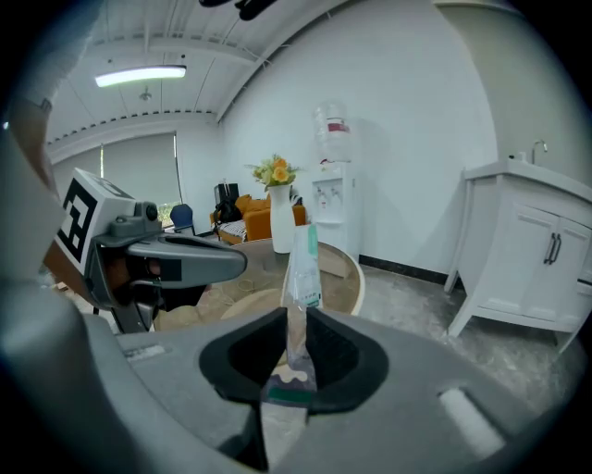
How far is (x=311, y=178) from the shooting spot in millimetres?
999

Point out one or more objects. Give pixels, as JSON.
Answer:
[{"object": "wrapper", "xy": [301, 269]}]

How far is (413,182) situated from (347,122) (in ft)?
2.09

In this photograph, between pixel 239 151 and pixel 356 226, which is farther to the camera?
pixel 239 151

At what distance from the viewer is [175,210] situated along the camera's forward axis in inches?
84.31

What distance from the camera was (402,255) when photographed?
949 millimetres

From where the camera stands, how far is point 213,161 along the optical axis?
279.0 cm

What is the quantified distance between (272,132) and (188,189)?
2.33m

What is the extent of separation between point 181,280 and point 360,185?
118.7 centimetres

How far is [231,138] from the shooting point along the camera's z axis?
2468 mm

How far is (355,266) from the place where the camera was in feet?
1.26

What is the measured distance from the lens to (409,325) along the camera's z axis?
551 mm

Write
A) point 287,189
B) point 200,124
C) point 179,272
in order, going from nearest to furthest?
point 179,272, point 287,189, point 200,124

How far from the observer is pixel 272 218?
1.630 feet

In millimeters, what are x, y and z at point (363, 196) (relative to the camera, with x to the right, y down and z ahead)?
(558, -340, 1064)

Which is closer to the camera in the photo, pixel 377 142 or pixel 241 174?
pixel 377 142

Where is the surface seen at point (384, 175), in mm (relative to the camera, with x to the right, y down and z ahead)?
(661, -470, 899)

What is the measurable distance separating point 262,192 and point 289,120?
3.649 feet
